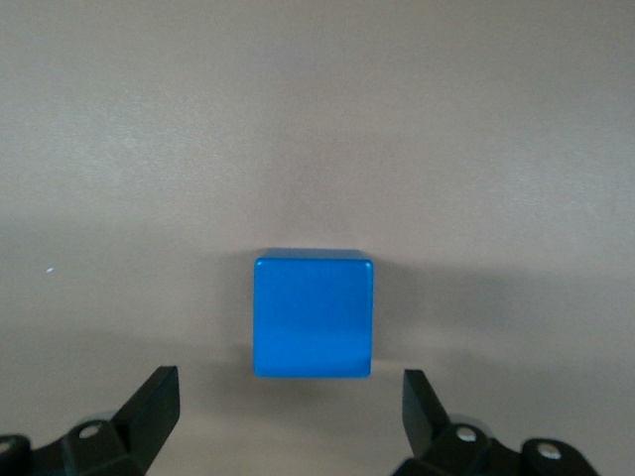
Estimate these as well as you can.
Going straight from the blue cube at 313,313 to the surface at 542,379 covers 13.8 centimetres.
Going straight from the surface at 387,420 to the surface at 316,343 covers 8.2 centimetres.
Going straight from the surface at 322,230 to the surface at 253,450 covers 12.4 centimetres.
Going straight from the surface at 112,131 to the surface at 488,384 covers 23.4 centimetres.
